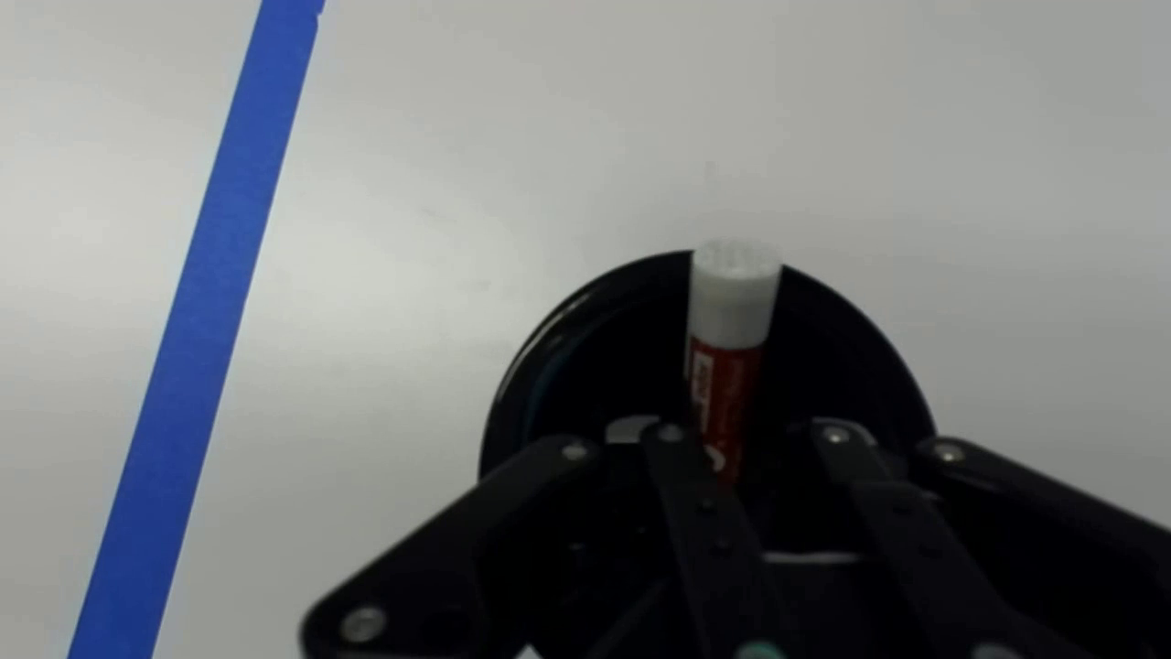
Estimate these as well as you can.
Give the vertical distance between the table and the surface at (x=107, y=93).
0 mm
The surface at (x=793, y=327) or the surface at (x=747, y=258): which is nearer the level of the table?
The surface at (x=793, y=327)
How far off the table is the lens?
235 mm
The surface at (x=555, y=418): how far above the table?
80 mm
